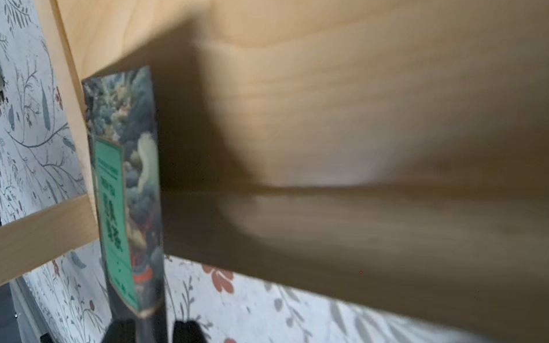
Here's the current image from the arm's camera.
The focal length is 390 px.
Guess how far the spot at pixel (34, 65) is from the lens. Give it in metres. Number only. 0.227
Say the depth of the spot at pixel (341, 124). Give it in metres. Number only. 0.069
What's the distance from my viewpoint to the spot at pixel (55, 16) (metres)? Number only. 0.129
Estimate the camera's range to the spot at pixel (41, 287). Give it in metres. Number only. 0.398
